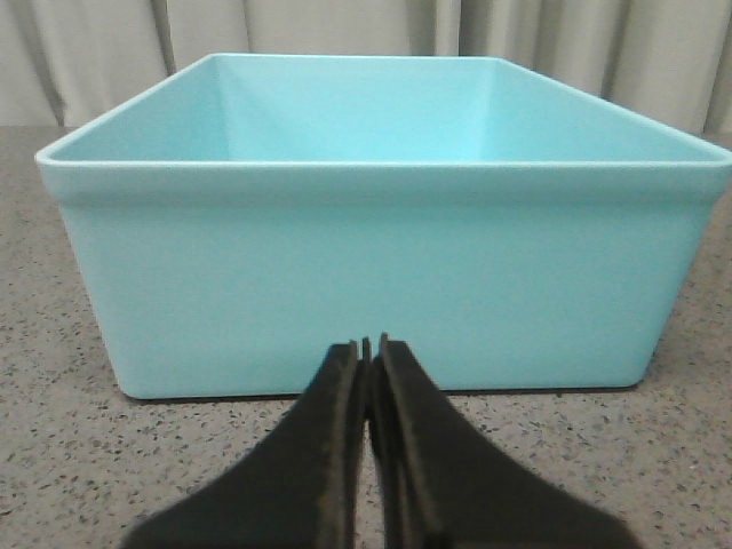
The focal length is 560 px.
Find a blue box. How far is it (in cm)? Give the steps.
Pixel: (378, 263)
Edges: (67, 229), (710, 213)
Size in the image = sqrt((710 - 67)**2 + (229 - 213)**2) = 643 px
Real size ~ 22.1 cm
Distance = focal length * real size / size in the image = 560 * 22.1 / 643 = 19.2 cm
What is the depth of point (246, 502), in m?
0.063
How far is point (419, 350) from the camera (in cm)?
22.2
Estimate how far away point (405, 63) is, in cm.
46.7
